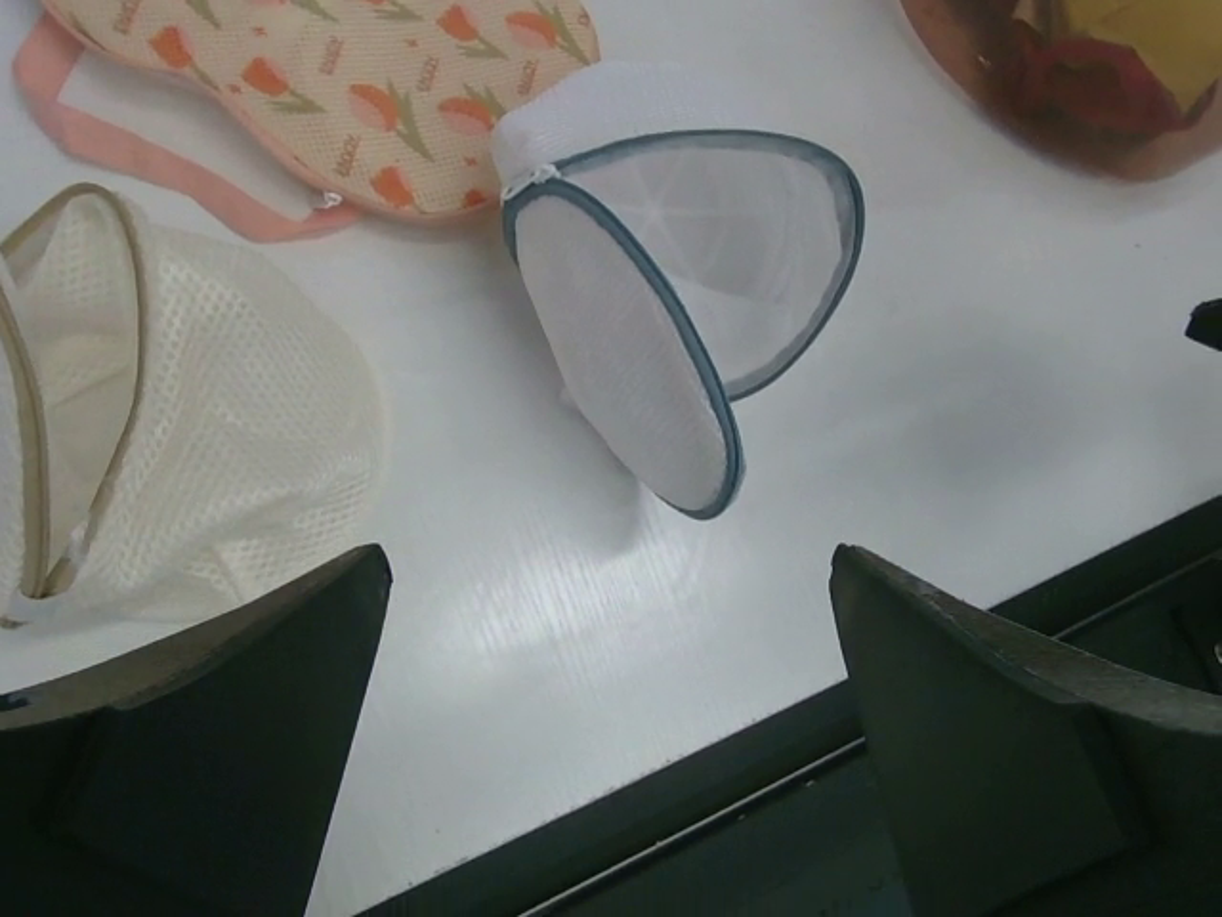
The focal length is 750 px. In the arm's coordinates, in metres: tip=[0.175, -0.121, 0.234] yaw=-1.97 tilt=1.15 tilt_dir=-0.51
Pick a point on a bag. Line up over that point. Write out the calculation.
Bag: at (193, 430)
Spot straight below the gripper: (499, 620)
Gap right in the picture ≈ -0.126 m
Gap up in the picture ≈ 0.065 m
Picture right, in the arm's axes = (cos(yaw), sin(yaw)) = (cos(-1.97), sin(-1.97)) = (-0.389, -0.921)
Picture up, in the arm's axes = (-sin(yaw), cos(yaw)) = (0.921, -0.389)
Move = gap right * picture right + gap up * picture up = -0.126 * (-0.389, -0.921) + 0.065 * (0.921, -0.389) = (0.109, 0.091) m
Target = tip + move = (0.175, -0.121) + (0.109, 0.091) = (0.284, -0.030) m
Distance to move = sqrt(0.109^2 + 0.091^2) = 0.142 m
Lined up before moving (within 0.02 m)? 0.142 >= 0.02, so no
